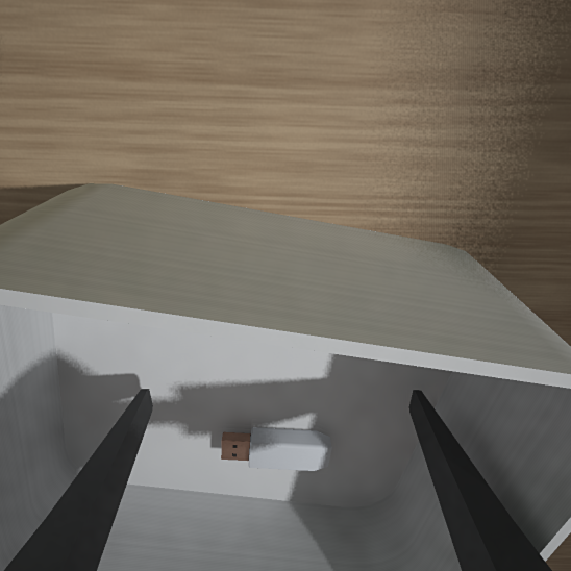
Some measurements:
**how far away is the bin at (x=267, y=387) from the camera in this shot
Give it in cm. No need to be exact.**
16cm

**depth from camera for point (x=332, y=461)
Give it in cm. No need to be exact.**
18cm

**Does the camera see the plug at (x=278, y=448) at a greater distance than point (x=337, y=499)? Reply YES or NO.**
NO

**Where along the depth axis is point (x=422, y=369), counting from the camera, in cm? No need to be exact.**
16cm

**Check whether the distance from the camera to point (x=531, y=29) exceeds 5cm. Reply YES or NO.**
YES

